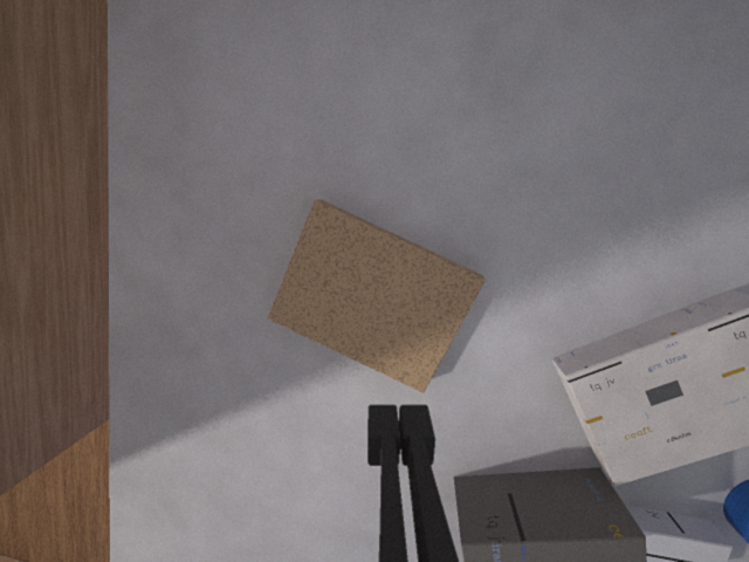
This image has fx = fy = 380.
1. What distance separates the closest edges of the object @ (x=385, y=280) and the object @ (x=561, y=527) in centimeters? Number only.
7.9
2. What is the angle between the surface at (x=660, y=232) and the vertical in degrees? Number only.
90
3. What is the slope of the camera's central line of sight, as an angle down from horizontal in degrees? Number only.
76
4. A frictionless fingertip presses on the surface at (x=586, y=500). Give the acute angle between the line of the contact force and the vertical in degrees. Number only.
90
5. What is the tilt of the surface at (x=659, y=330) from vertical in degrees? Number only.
0
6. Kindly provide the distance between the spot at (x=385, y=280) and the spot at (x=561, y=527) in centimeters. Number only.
18.3
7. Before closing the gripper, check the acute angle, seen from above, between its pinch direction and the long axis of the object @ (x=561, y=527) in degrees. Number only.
11
